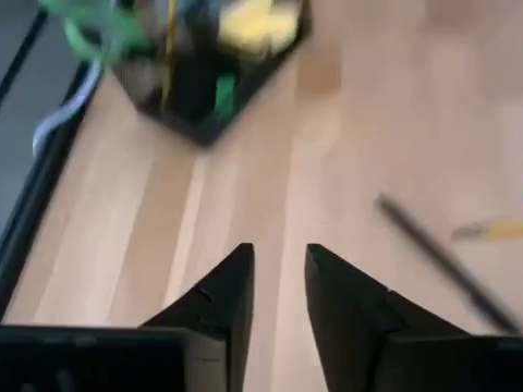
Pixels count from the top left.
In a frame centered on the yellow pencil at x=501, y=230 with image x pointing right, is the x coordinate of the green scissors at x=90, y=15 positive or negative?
negative
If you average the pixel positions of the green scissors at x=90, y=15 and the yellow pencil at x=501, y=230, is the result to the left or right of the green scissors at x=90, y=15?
right
